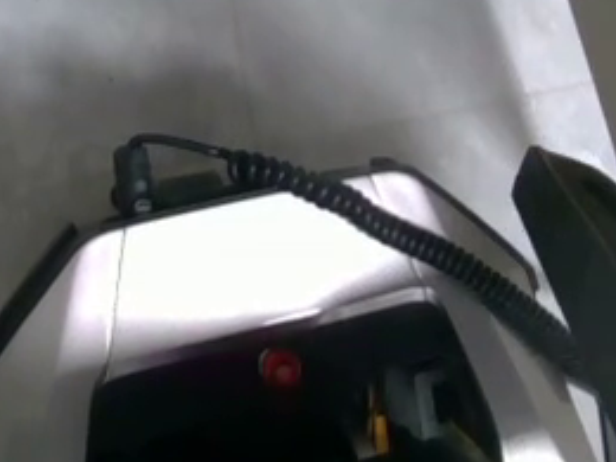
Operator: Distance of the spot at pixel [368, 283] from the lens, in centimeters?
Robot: 54.2
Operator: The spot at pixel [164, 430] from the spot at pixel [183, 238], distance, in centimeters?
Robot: 13.2
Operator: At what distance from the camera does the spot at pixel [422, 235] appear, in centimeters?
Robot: 54.5
